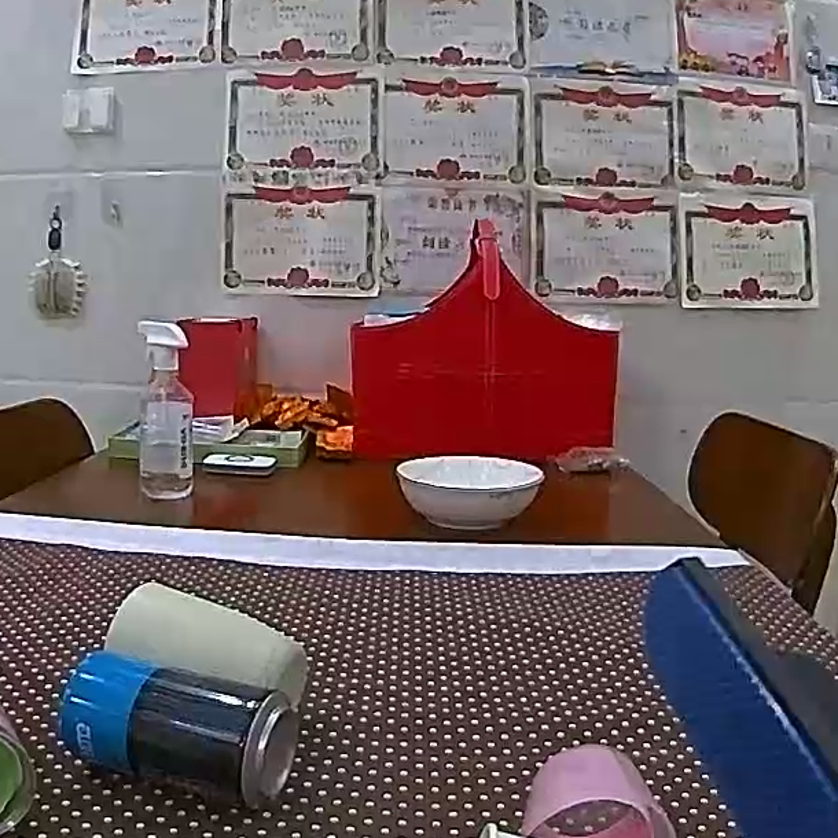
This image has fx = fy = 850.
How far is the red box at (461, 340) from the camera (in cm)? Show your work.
Real size ≈ 40.6 cm
Edge pixels: (350, 340), (617, 342)
Size in pixels = sqrt((617 - 350)^2 + (342 - 340)^2) = 267 px
Depth = focal length * real size / size in pixels = 850 * 40.6 / 267 = 129.3 cm
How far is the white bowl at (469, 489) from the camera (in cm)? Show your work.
Real size ≈ 14.6 cm
Edge pixels: (403, 495), (536, 495)
Size in pixels = 536 - 403 = 133 px
Depth = focal length * real size / size in pixels = 850 * 14.6 / 133 = 93.3 cm
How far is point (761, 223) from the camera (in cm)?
136.5
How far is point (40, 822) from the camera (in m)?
0.356
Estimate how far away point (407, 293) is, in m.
1.452
